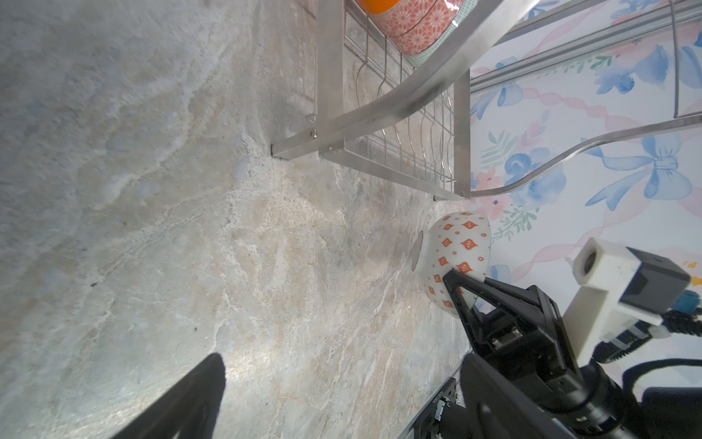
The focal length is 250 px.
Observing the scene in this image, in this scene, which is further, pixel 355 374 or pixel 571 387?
pixel 355 374

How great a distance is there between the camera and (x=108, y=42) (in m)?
0.144

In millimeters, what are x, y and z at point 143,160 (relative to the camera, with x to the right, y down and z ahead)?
(-128, -38, 155)

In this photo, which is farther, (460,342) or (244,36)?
(460,342)

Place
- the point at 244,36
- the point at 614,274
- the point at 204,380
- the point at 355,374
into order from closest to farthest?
the point at 204,380 → the point at 614,274 → the point at 244,36 → the point at 355,374

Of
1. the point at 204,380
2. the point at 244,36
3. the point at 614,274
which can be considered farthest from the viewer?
the point at 244,36

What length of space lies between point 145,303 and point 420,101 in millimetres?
203

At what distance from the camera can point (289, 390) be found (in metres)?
0.236

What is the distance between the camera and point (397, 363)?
15.42 inches

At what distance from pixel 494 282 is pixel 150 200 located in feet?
0.940

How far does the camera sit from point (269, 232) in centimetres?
22.2

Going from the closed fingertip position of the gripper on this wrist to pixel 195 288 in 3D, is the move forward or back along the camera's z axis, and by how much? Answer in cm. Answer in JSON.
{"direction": "forward", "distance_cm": 8.2}

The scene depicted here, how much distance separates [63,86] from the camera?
0.130 meters

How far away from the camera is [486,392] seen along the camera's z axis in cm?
7.7

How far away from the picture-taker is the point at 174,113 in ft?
0.551

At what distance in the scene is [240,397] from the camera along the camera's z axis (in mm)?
200

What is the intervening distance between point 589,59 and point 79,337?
985 mm

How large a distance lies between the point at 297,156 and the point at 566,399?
0.947ft

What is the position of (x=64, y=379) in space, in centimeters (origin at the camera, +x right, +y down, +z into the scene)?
(-14.8, 7.6, 12.9)

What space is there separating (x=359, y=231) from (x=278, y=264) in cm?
12.4

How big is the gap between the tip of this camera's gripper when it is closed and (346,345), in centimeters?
22.2

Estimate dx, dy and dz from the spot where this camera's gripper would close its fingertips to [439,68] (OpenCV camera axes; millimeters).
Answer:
(48, -125, 30)

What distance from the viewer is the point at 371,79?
1.132 ft

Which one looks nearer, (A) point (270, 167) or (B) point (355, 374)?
(A) point (270, 167)

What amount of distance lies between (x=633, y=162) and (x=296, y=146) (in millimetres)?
779

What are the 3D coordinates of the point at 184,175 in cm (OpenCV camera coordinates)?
(-11.3, -3.2, 17.2)

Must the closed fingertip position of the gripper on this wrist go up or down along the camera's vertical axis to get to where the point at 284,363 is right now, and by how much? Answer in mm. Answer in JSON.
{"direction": "down", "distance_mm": 71}
